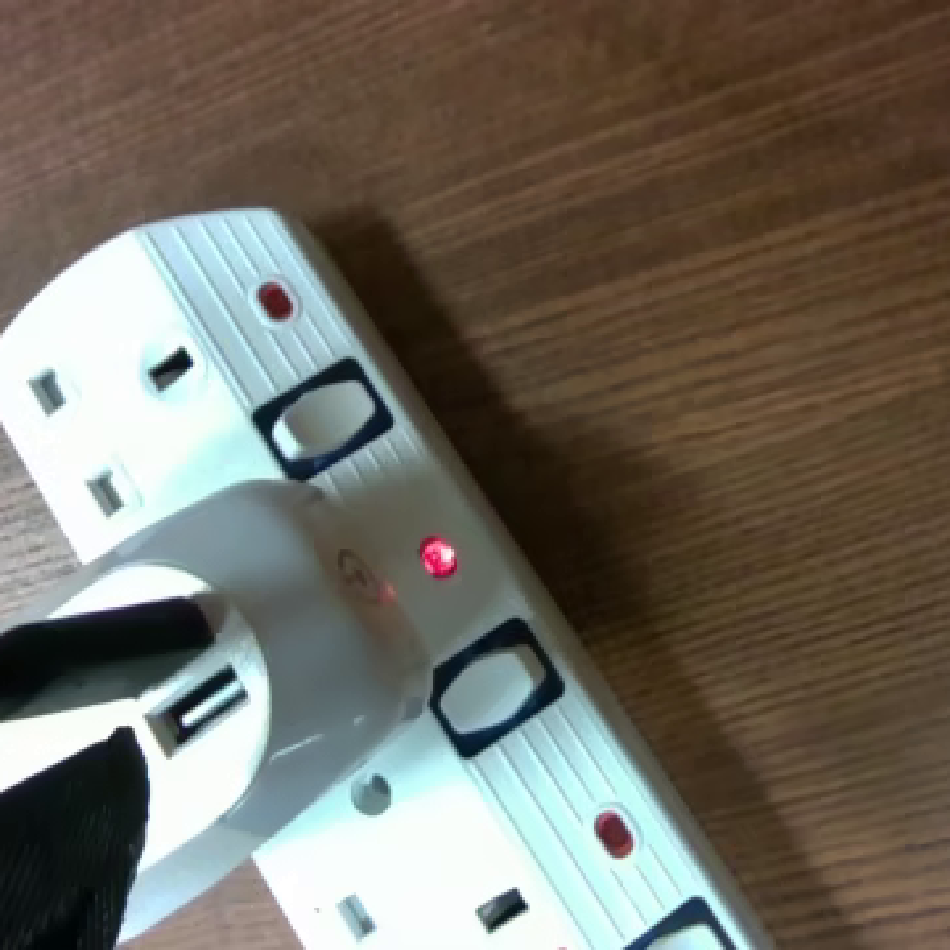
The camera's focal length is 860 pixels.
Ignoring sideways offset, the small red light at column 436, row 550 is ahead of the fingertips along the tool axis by 5.8 cm.
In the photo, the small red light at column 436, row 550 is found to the left of the gripper.
